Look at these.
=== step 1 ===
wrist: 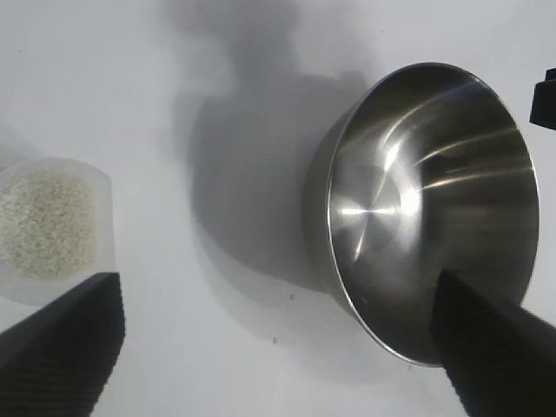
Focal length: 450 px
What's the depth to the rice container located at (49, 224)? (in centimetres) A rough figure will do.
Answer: I'd say 28 cm.
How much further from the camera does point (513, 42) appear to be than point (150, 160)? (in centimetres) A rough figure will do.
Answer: Point (513, 42) is 15 cm farther back.
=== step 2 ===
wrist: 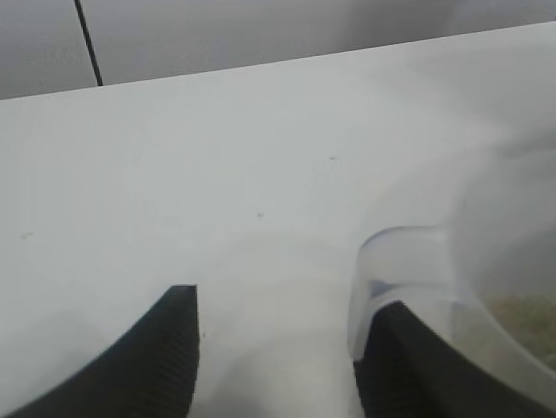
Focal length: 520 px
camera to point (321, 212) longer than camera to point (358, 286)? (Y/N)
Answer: Y.
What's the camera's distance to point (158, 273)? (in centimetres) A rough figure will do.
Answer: I'd say 21 cm.
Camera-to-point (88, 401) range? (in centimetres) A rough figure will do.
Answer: Around 7 cm.
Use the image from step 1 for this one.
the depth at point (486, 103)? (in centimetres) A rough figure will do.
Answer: 32 cm from the camera.
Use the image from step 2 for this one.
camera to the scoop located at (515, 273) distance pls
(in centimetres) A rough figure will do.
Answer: About 20 cm.
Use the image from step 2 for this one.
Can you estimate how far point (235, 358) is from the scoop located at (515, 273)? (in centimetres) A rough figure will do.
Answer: I'd say 11 cm.
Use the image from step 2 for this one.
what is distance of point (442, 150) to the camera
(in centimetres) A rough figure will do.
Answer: The camera is 27 cm from point (442, 150).
